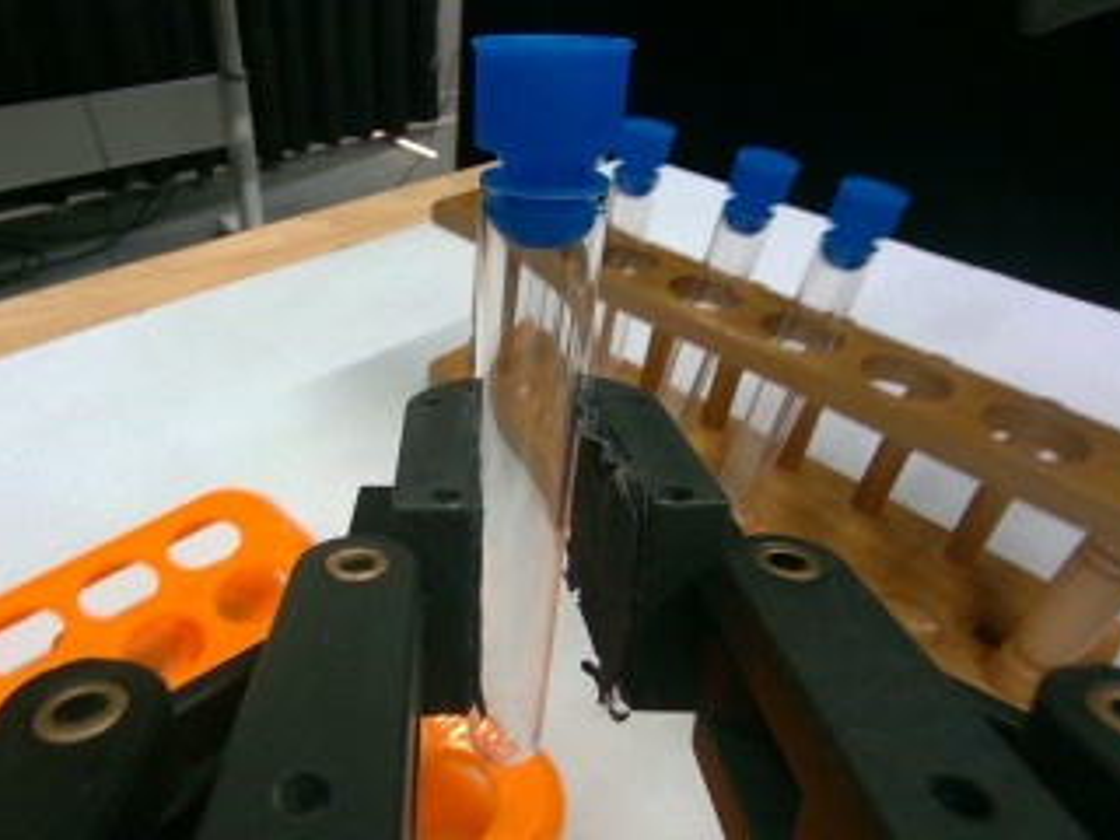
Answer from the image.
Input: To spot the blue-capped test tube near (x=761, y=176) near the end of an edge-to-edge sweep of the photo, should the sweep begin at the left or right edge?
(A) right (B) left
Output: B
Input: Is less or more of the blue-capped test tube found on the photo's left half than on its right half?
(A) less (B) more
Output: A
